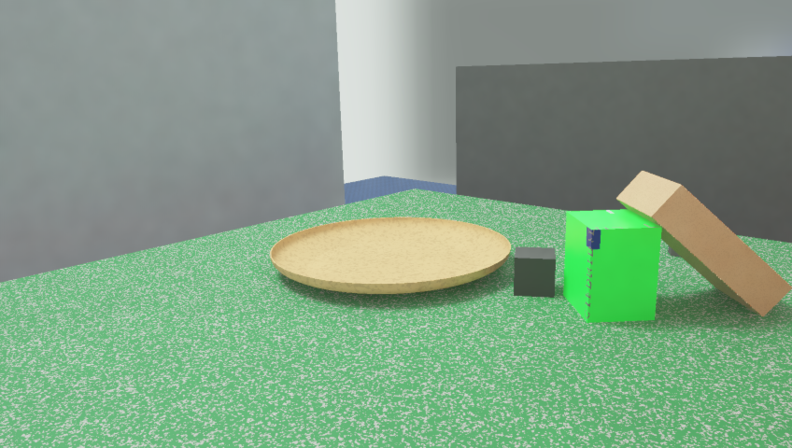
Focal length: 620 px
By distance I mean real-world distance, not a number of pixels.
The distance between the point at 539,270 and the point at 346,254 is 253 millimeters.
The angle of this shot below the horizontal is 14°.
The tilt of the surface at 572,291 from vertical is 0°.
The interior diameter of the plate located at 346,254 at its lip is 269 millimeters.
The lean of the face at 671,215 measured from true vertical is 0°.
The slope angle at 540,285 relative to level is 90°.
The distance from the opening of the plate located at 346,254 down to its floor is 22 millimeters.
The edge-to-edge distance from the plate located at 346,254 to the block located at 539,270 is 13 millimeters.
